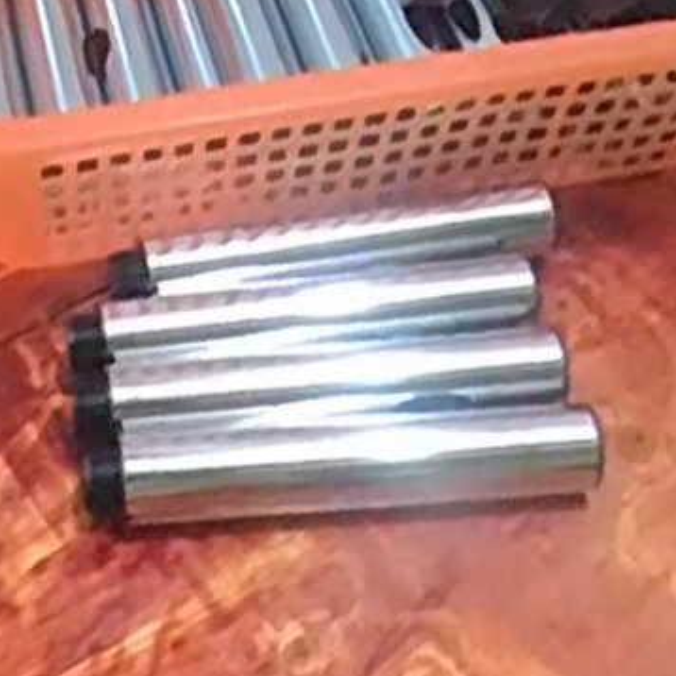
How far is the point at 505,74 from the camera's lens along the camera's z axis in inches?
18.16

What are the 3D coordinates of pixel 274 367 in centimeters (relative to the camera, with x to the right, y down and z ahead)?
(-2.0, 0.9, 45.9)

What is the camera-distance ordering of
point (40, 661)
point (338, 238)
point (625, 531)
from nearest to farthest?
point (40, 661)
point (625, 531)
point (338, 238)

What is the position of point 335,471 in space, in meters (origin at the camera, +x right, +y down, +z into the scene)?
(-0.001, 0.040, 0.442)

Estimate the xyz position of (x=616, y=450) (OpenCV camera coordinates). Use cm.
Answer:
(8.6, 3.4, 46.2)

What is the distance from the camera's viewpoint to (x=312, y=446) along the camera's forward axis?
1.453 ft

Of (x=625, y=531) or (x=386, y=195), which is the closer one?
(x=625, y=531)

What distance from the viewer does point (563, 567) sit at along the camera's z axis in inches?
17.20

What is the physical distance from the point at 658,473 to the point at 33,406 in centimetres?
19.5

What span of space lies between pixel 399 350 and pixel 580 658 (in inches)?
4.28

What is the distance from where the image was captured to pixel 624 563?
1.442 ft

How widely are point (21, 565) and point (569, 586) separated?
0.158 m

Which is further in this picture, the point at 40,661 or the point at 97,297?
the point at 97,297

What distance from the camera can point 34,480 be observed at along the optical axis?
0.444 metres

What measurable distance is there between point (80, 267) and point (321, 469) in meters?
0.115

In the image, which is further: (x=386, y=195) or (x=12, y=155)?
(x=386, y=195)

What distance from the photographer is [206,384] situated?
17.73 inches

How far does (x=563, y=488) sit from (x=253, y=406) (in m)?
0.096

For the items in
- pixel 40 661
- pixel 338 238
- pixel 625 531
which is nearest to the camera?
pixel 40 661

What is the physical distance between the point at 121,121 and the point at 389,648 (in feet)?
0.554

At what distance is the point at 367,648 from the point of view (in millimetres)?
415

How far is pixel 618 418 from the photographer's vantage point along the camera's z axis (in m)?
0.470

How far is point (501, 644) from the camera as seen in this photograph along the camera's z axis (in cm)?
41.9
